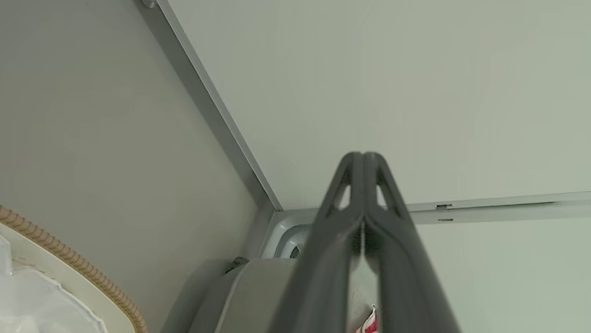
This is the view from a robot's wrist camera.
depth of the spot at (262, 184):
88 cm.
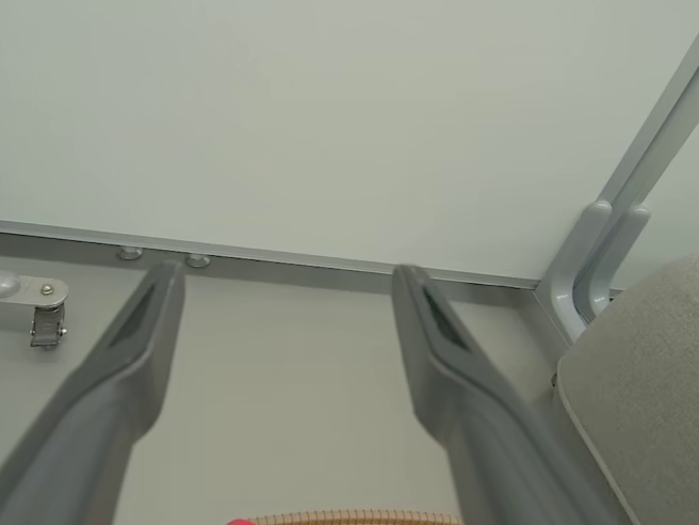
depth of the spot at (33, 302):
60 cm.
